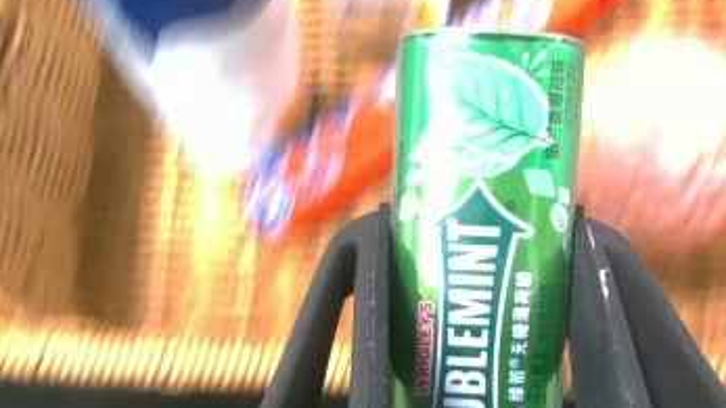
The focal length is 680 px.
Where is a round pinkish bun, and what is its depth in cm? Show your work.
Location: (672, 145)
Edge pixels: (672, 36), (672, 254)
Span in pixels = 254 − 36 = 218 px
Real span ≈ 6.7 cm
Distance from the camera = focal length × real span / span in pixels = 680 × 6.7 / 218 = 20.9 cm
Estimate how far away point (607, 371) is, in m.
0.092
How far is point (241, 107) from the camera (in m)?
0.190
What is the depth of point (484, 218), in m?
0.105
